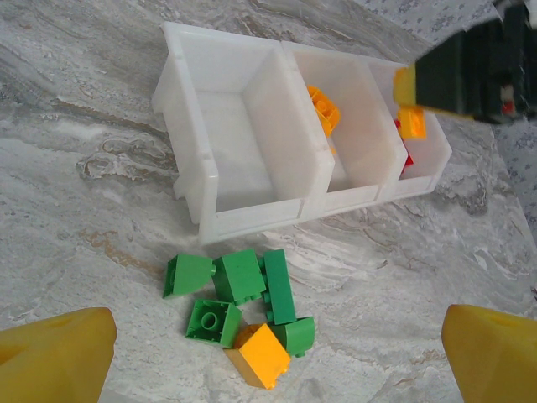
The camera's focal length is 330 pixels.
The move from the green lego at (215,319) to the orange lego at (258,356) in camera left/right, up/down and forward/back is 3 cm to the right, 3 cm down and 1 cm back.
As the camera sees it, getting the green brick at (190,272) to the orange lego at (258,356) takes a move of 5 cm to the right, 7 cm down and 0 cm forward.
